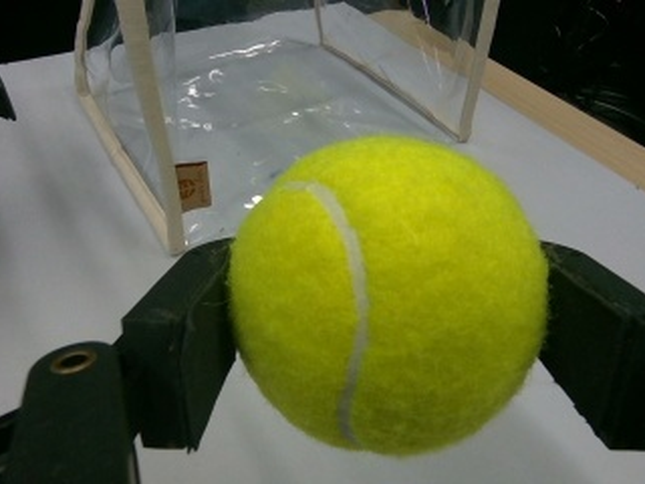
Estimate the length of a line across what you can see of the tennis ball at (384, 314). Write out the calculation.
Actual span ≈ 4.8 cm
Edge pixels: (368, 448), (407, 137)
Apparent span = √((407 − 368)² + (448 − 137)²) = 313 px
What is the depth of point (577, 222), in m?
0.31
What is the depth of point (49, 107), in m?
0.35
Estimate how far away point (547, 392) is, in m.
0.22
